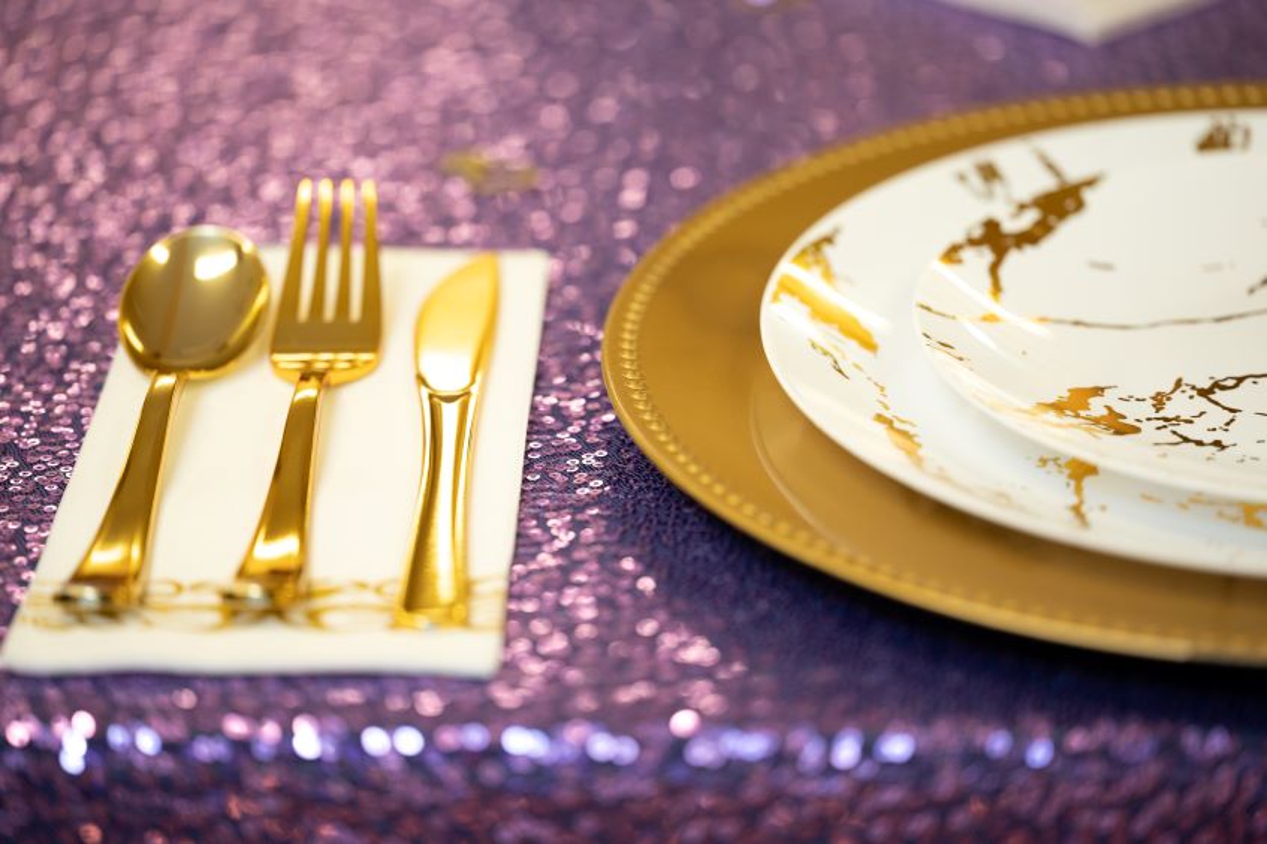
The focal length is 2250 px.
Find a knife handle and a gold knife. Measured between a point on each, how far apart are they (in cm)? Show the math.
Knife handle: at (440, 515), depth: about 52.1 cm
Gold knife: at (446, 439), depth: about 54.8 cm
Difference in the image plane: about 1.8 cm
Depth difference = 54.8 - 52.1 = 2.7 cm
Straight-line distance = sqrt(difference in the image plane^2 + depth difference^2) = sqrt(1.8^2 + 2.7^2) = 3.2 cm
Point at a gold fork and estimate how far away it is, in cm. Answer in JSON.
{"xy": [310, 370], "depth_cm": 57.6}
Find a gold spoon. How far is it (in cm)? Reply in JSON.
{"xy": [174, 346], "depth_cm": 57.7}
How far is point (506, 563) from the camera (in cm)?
51.6
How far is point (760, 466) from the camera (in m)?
0.519
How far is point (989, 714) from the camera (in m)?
0.479
